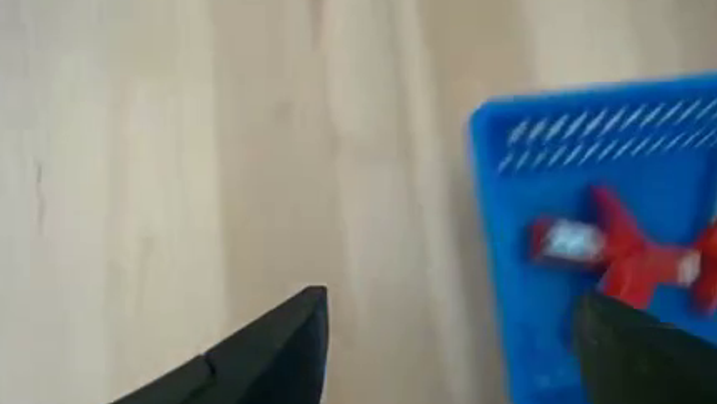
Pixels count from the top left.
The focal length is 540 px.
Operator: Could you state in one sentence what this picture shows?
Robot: The picture shows a slightly blurred view, past two black gripper fingers, of a light wooden surface and a blue basket containing red items.
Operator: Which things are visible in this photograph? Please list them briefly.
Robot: Wooden surface, blue basket, red objects, black gripper fingers.
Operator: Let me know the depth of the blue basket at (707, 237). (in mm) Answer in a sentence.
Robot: Judging by eye, the blue basket at (707, 237) is 205 mm from the camera.
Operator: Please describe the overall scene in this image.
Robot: A blue plastic basket with slotted sides rests on a light wooden surface at the right of the view, and it holds red items with pale sections. Two dark gripper fingers extend into view from the bottom edge. The image is somewhat blurry.
